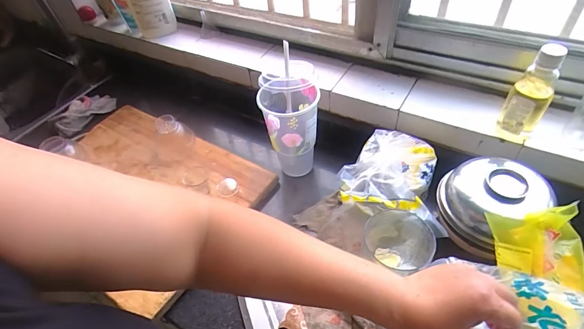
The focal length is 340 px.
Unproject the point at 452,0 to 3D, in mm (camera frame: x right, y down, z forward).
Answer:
(342, -349, 727)

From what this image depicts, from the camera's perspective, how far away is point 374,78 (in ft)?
2.307

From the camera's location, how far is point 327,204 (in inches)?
25.19

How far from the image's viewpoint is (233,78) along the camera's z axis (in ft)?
2.630

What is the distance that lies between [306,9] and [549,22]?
55.6 centimetres

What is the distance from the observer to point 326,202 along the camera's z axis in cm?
64.0

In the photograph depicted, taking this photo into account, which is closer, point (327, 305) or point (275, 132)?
point (327, 305)

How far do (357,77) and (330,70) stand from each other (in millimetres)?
60

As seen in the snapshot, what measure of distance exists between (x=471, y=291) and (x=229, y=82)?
26.50 inches

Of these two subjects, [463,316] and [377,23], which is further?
[377,23]

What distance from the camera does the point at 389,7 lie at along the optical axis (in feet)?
2.000

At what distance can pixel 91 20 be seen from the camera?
964mm

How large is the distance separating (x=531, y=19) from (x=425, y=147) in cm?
38.2

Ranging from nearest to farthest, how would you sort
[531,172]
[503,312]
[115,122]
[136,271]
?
1. [136,271]
2. [503,312]
3. [531,172]
4. [115,122]

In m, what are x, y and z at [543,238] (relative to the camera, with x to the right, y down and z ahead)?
(0.311, 0.091, 0.421)

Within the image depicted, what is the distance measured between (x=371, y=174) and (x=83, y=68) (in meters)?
0.864

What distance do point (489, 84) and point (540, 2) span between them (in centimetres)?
21.6

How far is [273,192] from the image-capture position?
68.4 centimetres

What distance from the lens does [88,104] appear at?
2.891 feet

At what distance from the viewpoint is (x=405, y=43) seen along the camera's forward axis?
64.5 centimetres

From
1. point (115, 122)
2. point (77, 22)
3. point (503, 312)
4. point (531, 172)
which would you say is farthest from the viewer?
point (77, 22)

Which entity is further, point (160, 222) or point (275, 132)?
point (275, 132)

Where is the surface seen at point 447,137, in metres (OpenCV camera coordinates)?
(0.271, -0.048, 0.597)
